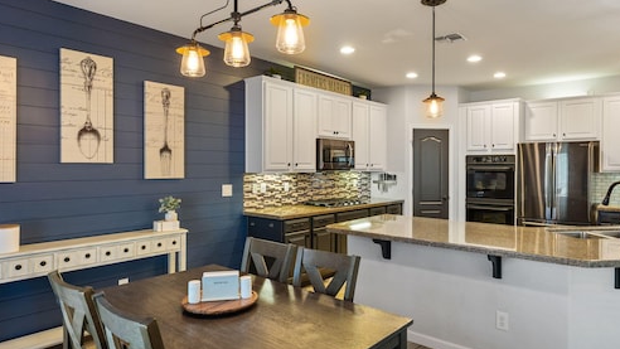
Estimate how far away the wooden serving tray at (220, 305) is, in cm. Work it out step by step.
Endpoints: (180, 308), (257, 302)
Real size: about 34.3 cm
Size in pixels = sqrt((257 - 180)^2 + (308 - 302)^2) = 77 px
Focal length: about 400 px
Distance from the camera = focal length * real size / size in pixels = 400 * 34.3 / 77 = 178.2 cm
